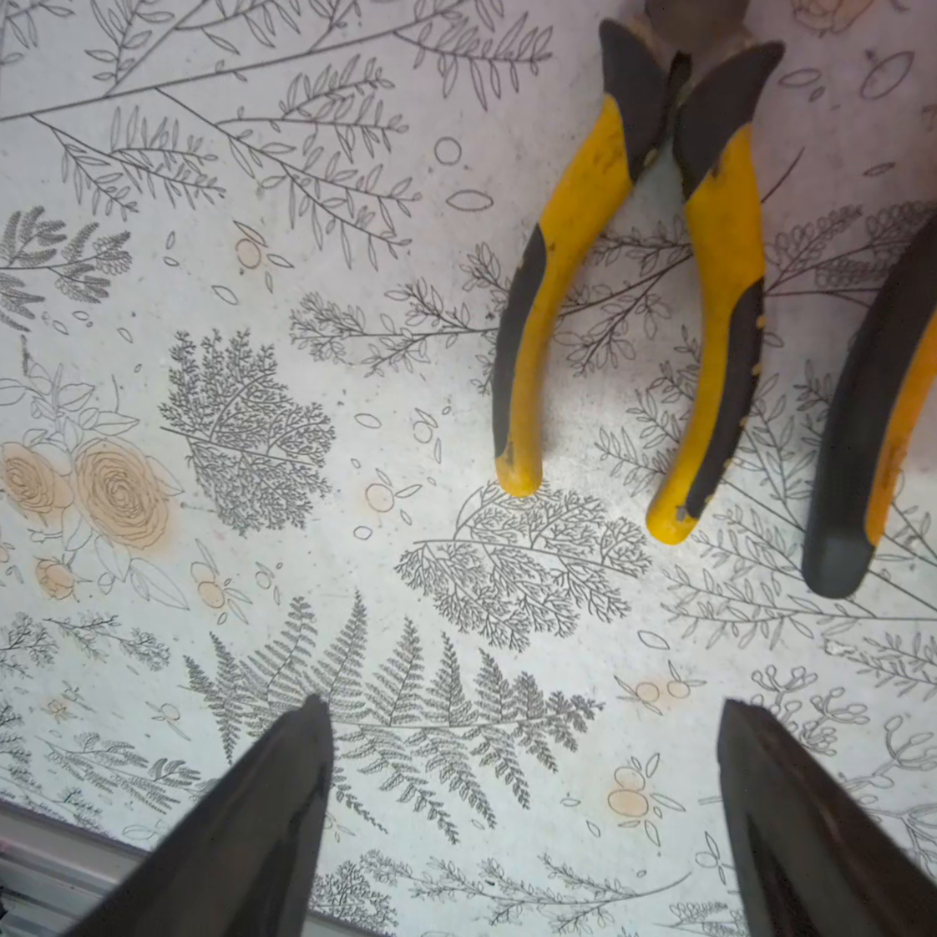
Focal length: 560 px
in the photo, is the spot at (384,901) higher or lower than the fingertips lower
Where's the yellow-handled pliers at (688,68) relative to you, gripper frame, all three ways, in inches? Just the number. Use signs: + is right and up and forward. 1.3, 3.8, 2.6
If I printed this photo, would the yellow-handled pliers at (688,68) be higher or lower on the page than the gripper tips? higher
